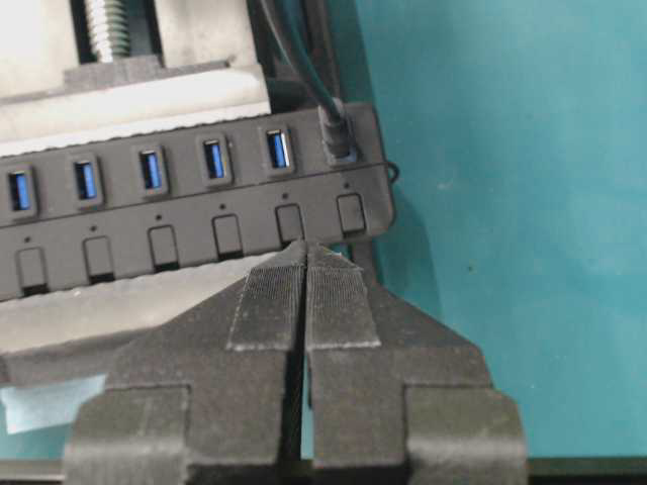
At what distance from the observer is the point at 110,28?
8.90 inches

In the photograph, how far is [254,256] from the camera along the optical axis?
0.694 feet

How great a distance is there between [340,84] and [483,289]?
10.2cm

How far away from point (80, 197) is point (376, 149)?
0.096m

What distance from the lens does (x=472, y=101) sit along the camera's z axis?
0.906ft

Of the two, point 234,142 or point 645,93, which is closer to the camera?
point 234,142

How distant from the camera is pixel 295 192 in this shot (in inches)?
8.42

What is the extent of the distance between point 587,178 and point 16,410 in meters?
0.250

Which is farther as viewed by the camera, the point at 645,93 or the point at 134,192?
the point at 645,93

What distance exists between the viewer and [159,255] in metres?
0.209

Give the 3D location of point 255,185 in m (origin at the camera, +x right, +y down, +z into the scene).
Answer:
(-0.021, -0.021, 0.214)

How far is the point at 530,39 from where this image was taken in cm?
28.0

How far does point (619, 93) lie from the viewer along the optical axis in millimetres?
280

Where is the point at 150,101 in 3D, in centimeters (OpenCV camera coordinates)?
(-5.5, -4.9, 21.5)

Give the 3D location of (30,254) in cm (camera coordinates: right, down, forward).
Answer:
(-9.1, 0.1, 20.6)

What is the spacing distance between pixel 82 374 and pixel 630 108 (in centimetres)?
24.2

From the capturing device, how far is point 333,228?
214 mm

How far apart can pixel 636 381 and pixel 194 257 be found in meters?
0.187

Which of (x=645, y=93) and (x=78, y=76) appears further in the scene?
(x=645, y=93)

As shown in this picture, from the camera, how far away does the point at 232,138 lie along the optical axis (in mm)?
214

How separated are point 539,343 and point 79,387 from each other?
18.5 cm
